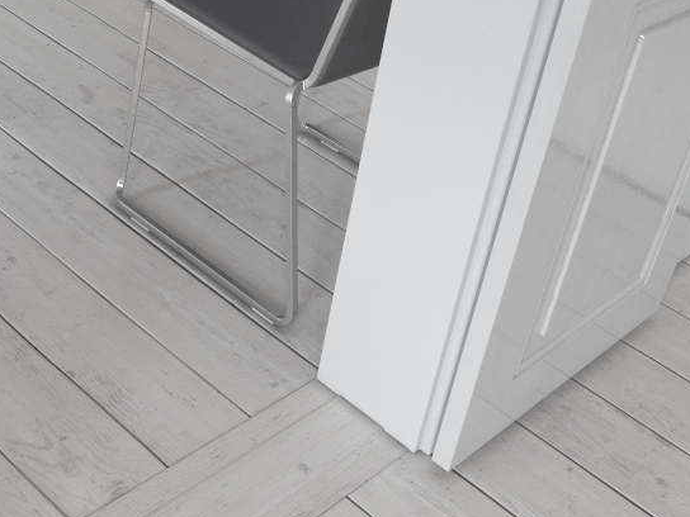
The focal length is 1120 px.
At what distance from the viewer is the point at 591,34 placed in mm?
1341

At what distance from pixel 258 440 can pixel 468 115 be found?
621 millimetres

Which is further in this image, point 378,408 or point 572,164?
point 378,408

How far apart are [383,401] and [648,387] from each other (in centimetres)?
53

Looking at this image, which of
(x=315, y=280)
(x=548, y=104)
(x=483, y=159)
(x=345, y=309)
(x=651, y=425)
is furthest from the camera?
(x=315, y=280)

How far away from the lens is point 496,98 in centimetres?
145

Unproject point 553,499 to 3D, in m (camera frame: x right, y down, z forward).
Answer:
(0.32, 0.37, 1.77)

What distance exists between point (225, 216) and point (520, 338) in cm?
78

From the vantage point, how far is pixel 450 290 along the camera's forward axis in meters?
1.62

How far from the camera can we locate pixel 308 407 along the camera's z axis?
184cm

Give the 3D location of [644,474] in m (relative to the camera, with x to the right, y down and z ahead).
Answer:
(0.48, 0.35, 1.85)

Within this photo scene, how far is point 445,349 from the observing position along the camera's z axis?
1680mm

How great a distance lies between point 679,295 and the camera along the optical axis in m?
2.28

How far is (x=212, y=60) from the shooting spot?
280 cm

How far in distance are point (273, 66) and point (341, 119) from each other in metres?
0.83

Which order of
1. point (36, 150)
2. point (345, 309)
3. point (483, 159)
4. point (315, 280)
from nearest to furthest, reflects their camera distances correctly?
point (483, 159)
point (345, 309)
point (315, 280)
point (36, 150)

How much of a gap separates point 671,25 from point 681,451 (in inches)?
29.7

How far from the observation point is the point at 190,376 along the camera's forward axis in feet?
6.07

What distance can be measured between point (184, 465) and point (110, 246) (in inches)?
22.2

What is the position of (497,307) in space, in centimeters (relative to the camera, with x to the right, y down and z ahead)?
(21, 7, 155)

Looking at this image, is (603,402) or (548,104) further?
(603,402)

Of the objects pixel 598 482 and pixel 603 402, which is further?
pixel 603 402

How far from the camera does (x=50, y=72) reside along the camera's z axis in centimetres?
261
